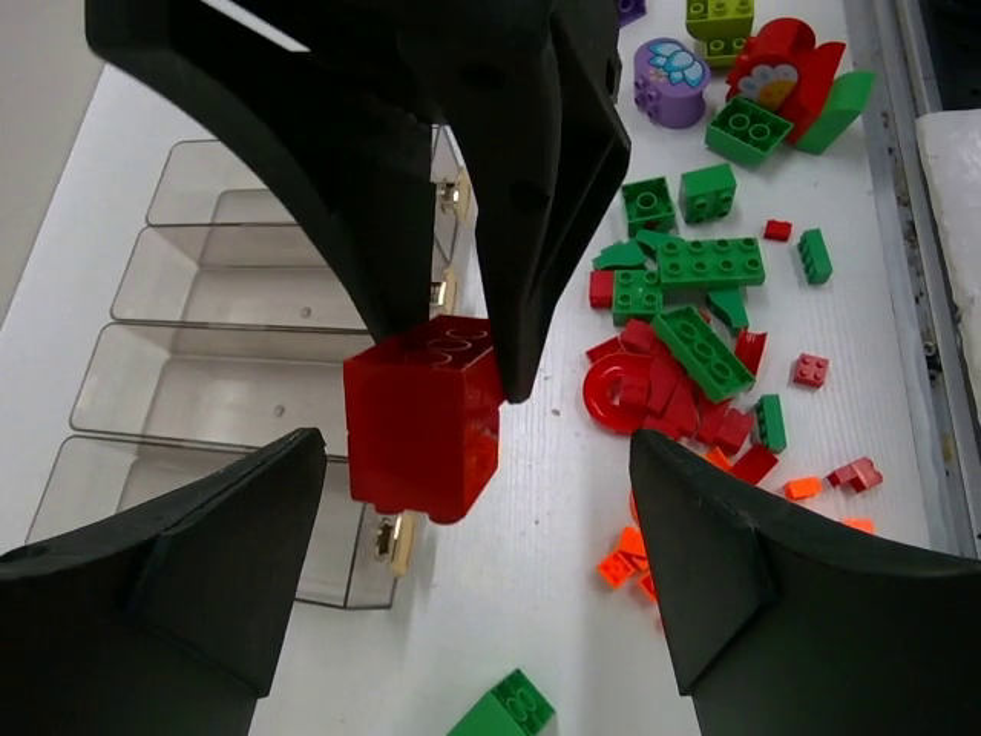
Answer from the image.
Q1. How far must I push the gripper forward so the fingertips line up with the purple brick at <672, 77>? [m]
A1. The purple brick at <672, 77> is 0.351m ahead.

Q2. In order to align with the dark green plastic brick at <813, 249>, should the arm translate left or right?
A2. It's right for the dark green plastic brick at <813, 249>.

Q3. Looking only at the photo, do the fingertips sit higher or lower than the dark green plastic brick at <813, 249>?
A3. In the photo, the fingertips appear lower than the dark green plastic brick at <813, 249>.

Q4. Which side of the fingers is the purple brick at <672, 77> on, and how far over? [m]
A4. Around 0.134m right.

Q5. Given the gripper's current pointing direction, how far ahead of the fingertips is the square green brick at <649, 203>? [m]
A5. That'd be 0.269m.

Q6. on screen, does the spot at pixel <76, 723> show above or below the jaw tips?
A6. In the image, the spot at pixel <76, 723> is below the jaw tips.

